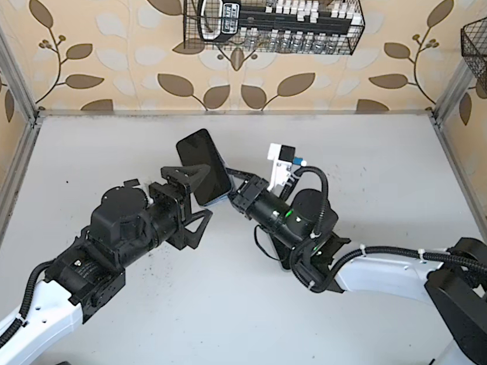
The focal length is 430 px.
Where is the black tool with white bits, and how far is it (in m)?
(285, 23), 0.839 m
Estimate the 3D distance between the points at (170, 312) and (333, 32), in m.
0.662
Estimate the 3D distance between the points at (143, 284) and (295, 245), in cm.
37.6
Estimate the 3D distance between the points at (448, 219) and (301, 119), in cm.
44.7
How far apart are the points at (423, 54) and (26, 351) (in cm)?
109.2
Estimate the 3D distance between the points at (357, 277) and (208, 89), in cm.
72.5
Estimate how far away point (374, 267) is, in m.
0.582
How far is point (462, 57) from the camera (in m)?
0.907
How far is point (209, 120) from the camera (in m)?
1.217
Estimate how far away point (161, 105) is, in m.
1.245
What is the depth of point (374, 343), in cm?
83.7
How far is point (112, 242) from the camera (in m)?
0.552
